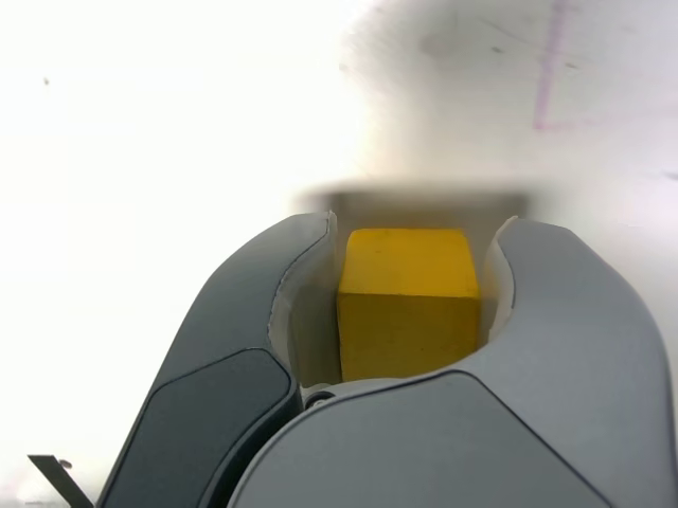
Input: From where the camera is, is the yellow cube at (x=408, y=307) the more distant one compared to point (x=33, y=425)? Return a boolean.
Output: False
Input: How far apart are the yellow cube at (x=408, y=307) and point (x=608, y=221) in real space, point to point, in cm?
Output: 9.4 cm
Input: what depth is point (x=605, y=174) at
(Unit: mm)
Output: 144 mm
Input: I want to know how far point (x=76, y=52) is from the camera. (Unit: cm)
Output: 14.1 cm
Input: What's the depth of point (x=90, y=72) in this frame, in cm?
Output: 14.4 cm
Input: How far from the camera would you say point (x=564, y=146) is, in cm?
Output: 14.0 cm
